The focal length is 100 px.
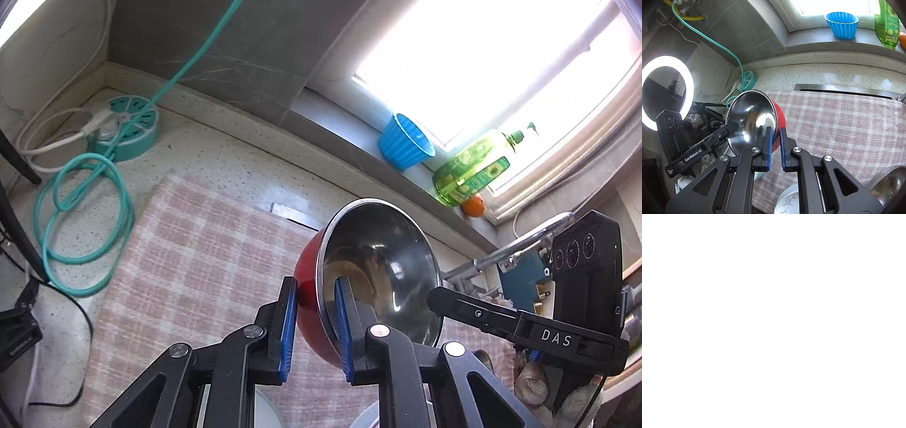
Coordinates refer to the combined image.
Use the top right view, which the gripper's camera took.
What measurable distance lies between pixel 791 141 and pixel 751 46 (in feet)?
1.331

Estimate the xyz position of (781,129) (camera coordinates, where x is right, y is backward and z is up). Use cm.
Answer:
(0.8, -11.7, -3.0)

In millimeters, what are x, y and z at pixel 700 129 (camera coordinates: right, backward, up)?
(-306, -330, -106)

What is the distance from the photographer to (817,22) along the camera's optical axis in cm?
26.7

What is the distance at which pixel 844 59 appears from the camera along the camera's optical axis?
260mm

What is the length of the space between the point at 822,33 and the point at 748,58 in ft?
1.150

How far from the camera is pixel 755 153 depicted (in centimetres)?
7.5

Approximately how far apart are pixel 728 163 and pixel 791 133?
0.710ft

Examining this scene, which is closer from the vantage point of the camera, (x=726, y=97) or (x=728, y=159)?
(x=728, y=159)

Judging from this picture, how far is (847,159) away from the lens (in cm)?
16.1

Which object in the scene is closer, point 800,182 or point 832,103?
point 800,182

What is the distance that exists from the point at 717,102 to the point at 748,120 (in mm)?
416

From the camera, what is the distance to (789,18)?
293mm

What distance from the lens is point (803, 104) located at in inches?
10.89

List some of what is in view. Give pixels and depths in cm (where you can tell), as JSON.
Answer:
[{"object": "checked cloth", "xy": [840, 125], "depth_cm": 20.3}, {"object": "white plate", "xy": [788, 199]}]

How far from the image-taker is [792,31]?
34.9 centimetres

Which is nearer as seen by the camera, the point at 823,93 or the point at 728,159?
the point at 728,159

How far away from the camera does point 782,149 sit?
0.279ft
